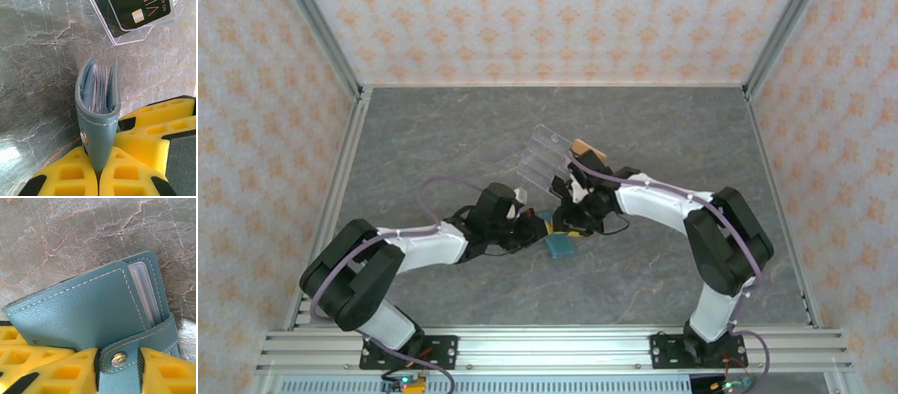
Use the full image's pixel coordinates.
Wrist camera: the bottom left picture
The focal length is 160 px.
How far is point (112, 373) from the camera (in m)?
0.091
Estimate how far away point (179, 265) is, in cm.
9.6
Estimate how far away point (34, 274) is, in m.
0.181
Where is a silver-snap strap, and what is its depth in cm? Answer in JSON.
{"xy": [122, 355], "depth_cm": 8.9}
